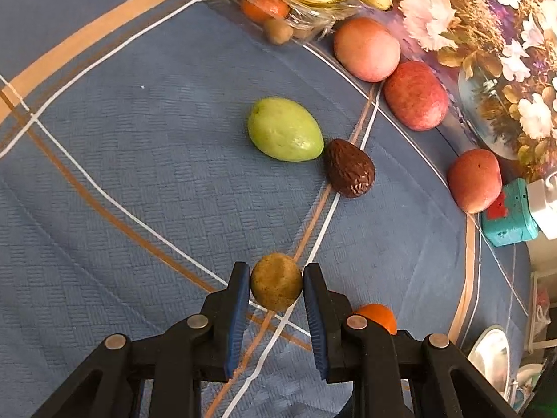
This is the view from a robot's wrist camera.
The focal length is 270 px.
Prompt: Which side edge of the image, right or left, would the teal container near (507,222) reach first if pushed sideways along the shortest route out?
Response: right

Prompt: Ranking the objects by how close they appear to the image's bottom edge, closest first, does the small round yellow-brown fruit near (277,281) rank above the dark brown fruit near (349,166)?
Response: yes

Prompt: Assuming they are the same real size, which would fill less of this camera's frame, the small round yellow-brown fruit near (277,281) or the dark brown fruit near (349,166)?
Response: the dark brown fruit

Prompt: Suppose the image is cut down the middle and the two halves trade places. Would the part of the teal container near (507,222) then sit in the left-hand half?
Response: yes

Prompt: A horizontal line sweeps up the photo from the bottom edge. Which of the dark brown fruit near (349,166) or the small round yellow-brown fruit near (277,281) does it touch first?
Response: the small round yellow-brown fruit

